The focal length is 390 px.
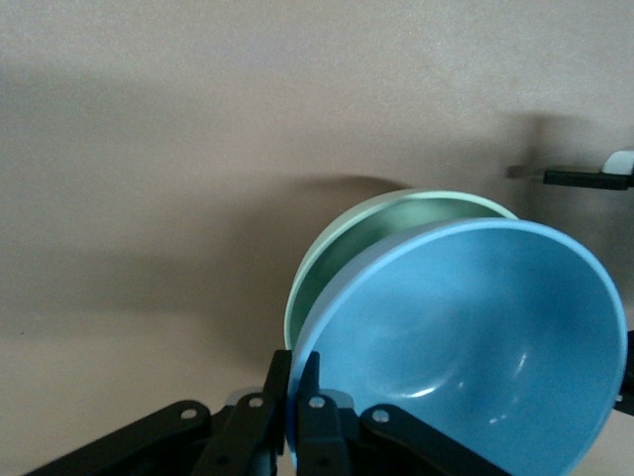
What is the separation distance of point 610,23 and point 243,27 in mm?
187

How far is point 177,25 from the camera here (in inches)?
6.88

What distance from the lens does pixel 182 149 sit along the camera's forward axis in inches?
7.71

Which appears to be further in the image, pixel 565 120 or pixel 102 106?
pixel 565 120

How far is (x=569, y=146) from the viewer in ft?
0.723

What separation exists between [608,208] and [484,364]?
0.451ft

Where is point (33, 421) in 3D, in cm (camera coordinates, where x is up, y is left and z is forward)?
(-11.7, 18.8, 24.9)

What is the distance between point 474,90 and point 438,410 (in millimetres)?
167

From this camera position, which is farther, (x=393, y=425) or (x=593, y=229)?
(x=593, y=229)

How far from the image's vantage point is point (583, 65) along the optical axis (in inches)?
8.03

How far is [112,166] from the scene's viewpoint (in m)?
0.195

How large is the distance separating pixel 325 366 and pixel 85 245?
14.6 cm

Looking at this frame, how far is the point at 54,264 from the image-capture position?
211 mm

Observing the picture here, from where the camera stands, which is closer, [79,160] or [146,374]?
[79,160]

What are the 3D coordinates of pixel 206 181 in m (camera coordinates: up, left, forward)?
(0.032, 0.060, 0.204)

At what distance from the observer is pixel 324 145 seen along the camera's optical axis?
0.204m

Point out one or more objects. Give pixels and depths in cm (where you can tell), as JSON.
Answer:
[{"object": "green bowl", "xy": [388, 230]}, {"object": "blue bowl", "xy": [466, 347], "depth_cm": 19.5}]

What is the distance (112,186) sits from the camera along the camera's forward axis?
0.199 metres
